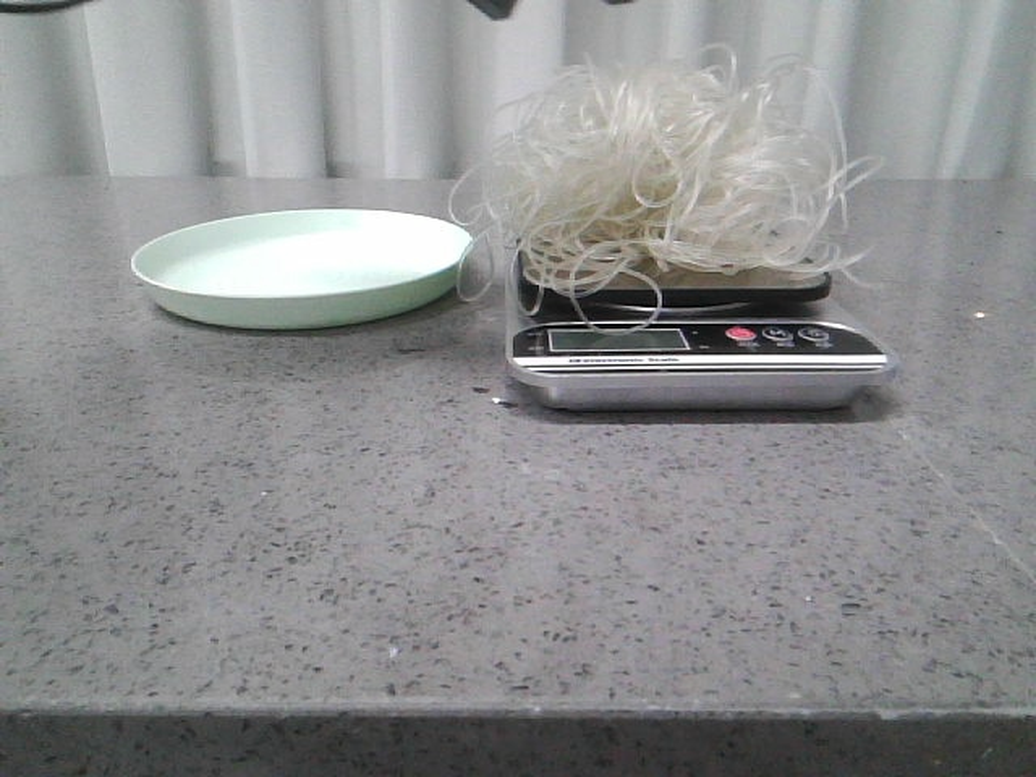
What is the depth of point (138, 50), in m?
0.73
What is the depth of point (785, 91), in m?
0.79
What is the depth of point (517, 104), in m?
0.75
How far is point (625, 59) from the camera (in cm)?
79.3
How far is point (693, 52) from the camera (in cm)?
72.0
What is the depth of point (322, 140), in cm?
77.8
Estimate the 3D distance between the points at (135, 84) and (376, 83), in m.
0.22
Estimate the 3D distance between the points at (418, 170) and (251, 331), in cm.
42.9
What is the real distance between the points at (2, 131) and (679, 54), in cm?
64.3
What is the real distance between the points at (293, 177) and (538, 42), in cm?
26.3
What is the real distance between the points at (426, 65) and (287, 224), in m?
0.29
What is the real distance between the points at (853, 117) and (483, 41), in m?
0.38
